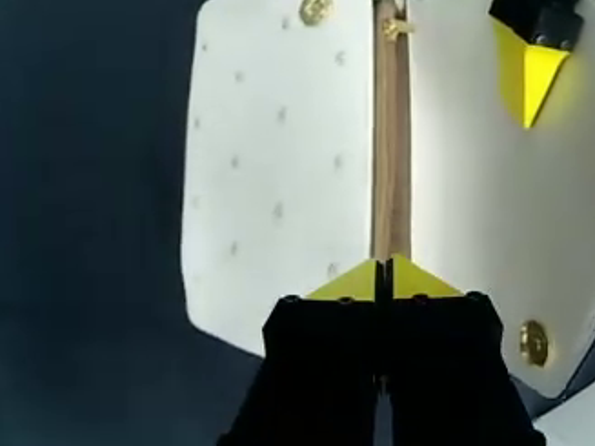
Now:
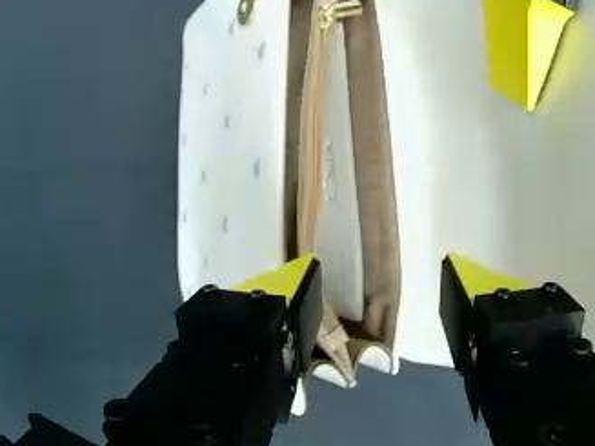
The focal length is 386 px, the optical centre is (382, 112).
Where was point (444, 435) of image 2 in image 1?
hidden
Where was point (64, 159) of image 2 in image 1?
[83, 145]
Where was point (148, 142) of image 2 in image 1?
[164, 135]
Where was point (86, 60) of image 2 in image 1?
[109, 53]
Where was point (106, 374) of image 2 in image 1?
[108, 349]
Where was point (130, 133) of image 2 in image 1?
[147, 125]
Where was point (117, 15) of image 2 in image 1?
[140, 11]
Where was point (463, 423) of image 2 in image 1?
hidden
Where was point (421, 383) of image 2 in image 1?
hidden
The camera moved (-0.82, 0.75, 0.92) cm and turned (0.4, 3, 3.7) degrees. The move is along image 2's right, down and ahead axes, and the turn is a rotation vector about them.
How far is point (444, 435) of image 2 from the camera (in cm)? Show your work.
In image 1: hidden, so can't triangulate
Depth by eye ≈ 26.4 cm
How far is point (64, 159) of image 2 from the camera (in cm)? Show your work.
In image 1: (83, 145)
Lens distortion: too large to triangulate
Depth by eye ≈ 18.4 cm
